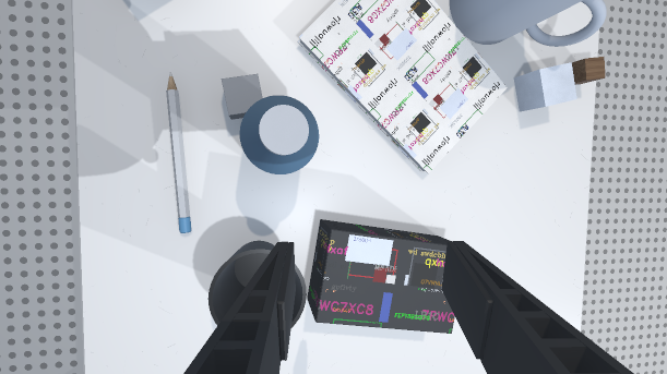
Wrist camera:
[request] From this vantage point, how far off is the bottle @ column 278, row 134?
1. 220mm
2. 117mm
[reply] 1. 220mm
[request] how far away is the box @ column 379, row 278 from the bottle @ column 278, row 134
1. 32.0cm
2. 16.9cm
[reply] 2. 16.9cm
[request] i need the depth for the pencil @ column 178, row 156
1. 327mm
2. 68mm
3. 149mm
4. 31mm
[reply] 1. 327mm
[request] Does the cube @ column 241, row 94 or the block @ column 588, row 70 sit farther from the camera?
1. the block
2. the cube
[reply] 1. the block
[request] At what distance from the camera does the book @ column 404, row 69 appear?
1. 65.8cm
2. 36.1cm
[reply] 2. 36.1cm
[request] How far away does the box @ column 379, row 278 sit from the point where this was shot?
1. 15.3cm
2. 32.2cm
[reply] 2. 32.2cm
